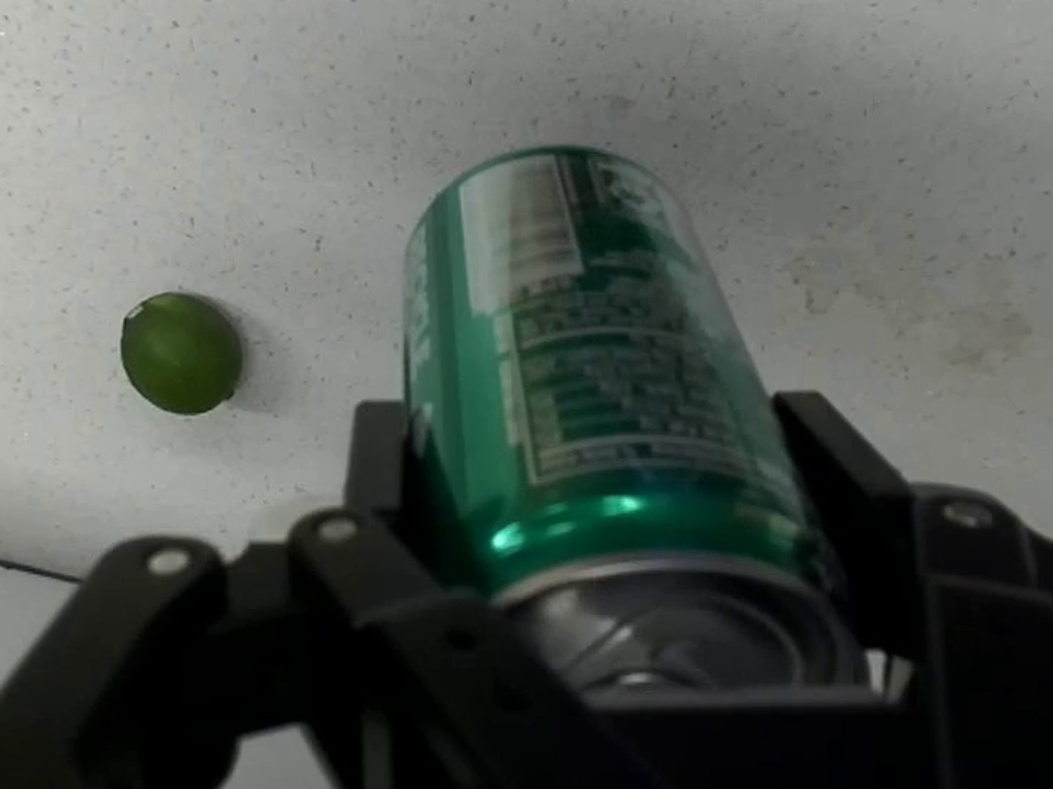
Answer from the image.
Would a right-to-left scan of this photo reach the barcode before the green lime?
Yes

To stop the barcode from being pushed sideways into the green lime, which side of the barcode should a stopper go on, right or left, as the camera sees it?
Left

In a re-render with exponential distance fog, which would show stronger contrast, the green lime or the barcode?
The barcode

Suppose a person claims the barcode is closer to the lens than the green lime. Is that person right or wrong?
Right

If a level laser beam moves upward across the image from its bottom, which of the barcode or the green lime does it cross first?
The green lime

